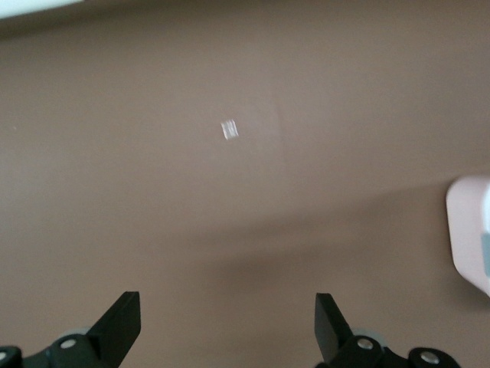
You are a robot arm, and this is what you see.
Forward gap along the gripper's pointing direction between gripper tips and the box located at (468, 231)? 27.5 centimetres
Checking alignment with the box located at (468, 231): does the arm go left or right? right
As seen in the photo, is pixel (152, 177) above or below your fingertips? above
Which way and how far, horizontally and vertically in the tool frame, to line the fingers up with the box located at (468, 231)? 34.1 centimetres right, 2.7 centimetres down
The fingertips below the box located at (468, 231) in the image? yes
